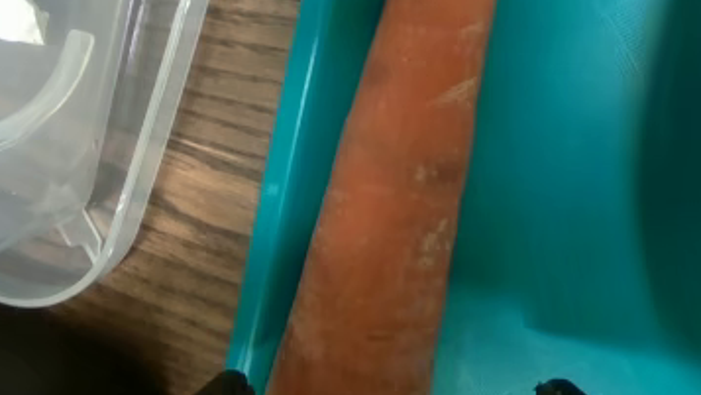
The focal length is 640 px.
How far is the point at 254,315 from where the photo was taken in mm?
108

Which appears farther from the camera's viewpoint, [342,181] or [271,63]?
[271,63]

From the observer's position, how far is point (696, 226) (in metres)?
0.100

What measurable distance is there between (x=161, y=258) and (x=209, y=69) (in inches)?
1.56

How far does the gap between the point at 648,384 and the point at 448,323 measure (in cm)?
3.6

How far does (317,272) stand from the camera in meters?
0.097

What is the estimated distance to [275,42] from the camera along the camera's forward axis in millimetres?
117

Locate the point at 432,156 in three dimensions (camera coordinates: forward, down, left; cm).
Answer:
(9.0, -0.6, -1.2)

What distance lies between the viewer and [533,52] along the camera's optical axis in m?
0.102

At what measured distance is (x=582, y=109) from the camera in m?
0.102

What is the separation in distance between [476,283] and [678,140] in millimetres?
41

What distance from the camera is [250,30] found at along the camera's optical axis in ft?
0.388

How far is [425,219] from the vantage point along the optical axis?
92mm

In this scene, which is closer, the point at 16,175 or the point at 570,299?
the point at 570,299

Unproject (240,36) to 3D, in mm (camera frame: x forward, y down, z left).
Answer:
(119, -30, 20)

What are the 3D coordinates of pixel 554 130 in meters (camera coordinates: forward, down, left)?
(0.104, -0.011, -0.034)

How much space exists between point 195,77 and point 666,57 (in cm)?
8.3

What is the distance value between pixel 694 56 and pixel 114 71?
3.96 inches

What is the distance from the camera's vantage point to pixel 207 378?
13.4 centimetres
